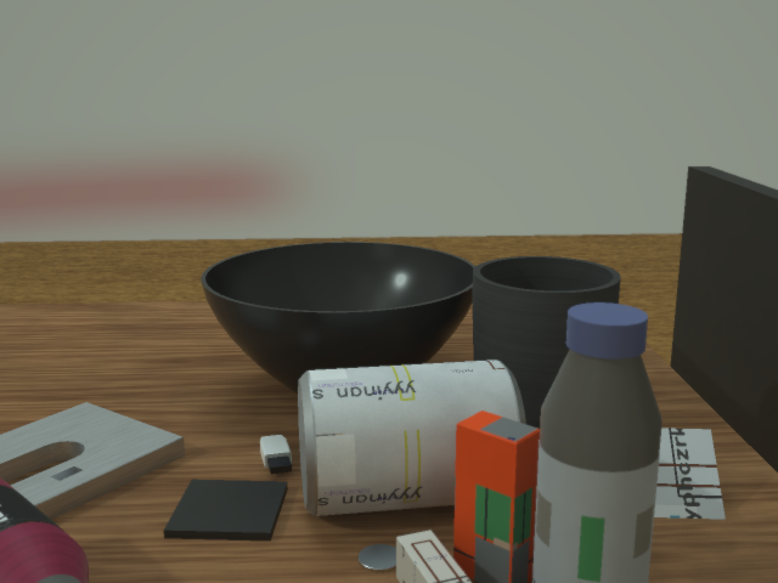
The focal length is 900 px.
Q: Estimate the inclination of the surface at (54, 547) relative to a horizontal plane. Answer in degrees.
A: 39
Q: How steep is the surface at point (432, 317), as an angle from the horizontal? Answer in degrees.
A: 75
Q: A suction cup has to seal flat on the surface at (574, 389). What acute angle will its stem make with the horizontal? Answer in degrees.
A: 21
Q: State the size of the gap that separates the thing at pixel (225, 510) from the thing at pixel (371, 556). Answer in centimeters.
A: 5
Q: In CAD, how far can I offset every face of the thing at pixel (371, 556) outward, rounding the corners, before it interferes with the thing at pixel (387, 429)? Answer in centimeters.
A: 2
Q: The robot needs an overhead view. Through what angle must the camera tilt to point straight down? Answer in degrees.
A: 74
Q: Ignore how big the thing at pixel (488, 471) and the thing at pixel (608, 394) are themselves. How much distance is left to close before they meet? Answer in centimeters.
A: 1
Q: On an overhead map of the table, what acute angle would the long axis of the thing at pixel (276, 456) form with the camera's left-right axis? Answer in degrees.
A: 75
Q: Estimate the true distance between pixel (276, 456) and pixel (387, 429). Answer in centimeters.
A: 11
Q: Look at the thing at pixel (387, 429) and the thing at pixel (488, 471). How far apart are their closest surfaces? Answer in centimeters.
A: 2
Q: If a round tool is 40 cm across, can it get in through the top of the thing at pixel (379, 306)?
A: no
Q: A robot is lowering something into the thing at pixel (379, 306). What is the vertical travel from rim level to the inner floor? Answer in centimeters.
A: 8
